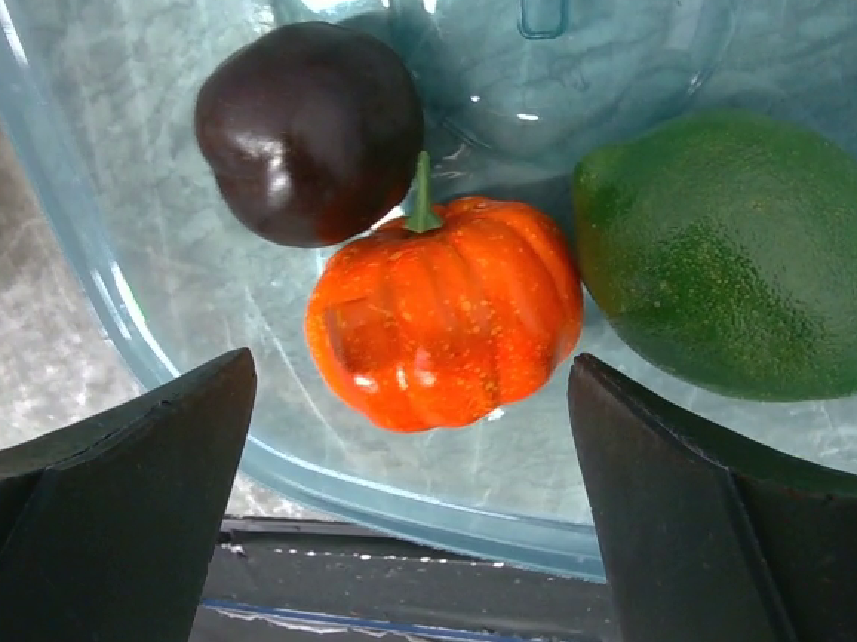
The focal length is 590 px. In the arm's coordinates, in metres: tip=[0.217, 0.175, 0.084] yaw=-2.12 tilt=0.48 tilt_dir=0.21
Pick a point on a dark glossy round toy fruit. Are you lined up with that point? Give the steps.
Dark glossy round toy fruit: at (309, 116)
Spot straight below the gripper: (406, 367)
Offset right in the picture ≈ -0.034 m
Offset up in the picture ≈ 0.057 m
Picture right, in the arm's axes = (cos(yaw), sin(yaw)) = (cos(-2.12), sin(-2.12)) = (-0.522, -0.853)
Picture up, in the arm's axes = (-sin(yaw), cos(yaw)) = (0.853, -0.522)
Move = offset right · picture right + offset up · picture up = -0.034 · (-0.522, -0.853) + 0.057 · (0.853, -0.522) = (0.066, -0.001) m
Goal = tip + move = (0.217, 0.175) + (0.066, -0.001) = (0.283, 0.174) m
Length of the move = √(0.066² + (-0.001)²) = 0.066 m
Lined up (within 0.02 m)? 0.066 ≥ 0.02, so no
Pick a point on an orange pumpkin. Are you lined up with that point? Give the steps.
Orange pumpkin: at (444, 313)
Spot straight below the gripper: (406, 367)
Offset right in the picture ≈ 0.008 m
Offset up in the picture ≈ 0.016 m
Picture right, in the arm's axes = (cos(yaw), sin(yaw)) = (cos(-2.12), sin(-2.12)) = (-0.522, -0.853)
Picture up, in the arm's axes = (-sin(yaw), cos(yaw)) = (0.853, -0.522)
Move = offset right · picture right + offset up · picture up = 0.008 · (-0.522, -0.853) + 0.016 · (0.853, -0.522) = (0.009, -0.015) m
Goal = tip + move = (0.217, 0.175) + (0.009, -0.015) = (0.226, 0.160) m
Length of the move = √(0.009² + (-0.015)²) = 0.017 m
Lined up (within 0.02 m)? 0.017 < 0.02, so yes
